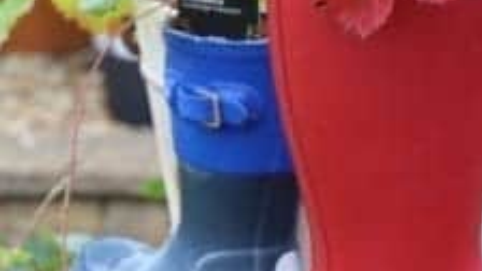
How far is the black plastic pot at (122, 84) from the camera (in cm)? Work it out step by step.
Opposite edges: (116, 41), (130, 126)
Real size ~ 8.3 cm
Apparent size = sqrt((130 - 116)**2 + (126 - 41)**2) = 86 px
Focal length ~ 3360 px
Depth = focal length * real size / apparent size = 3360 * 8.3 / 86 = 324.3 cm
